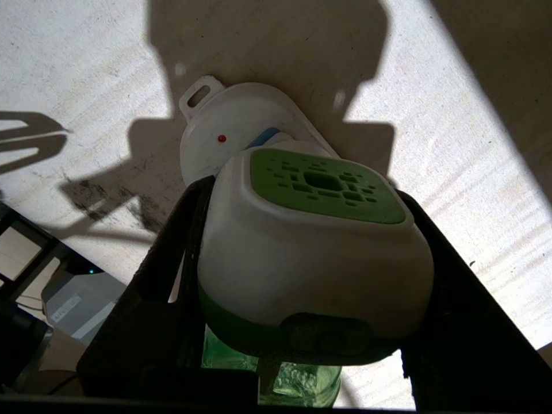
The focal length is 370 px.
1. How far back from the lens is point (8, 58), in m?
approximately 0.141 m
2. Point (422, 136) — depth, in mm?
approximately 172 mm
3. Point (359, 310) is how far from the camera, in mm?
approximately 77 mm
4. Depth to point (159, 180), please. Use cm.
approximately 17.1 cm
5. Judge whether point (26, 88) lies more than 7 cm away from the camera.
yes
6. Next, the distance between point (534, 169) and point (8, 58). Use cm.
approximately 24.0 cm
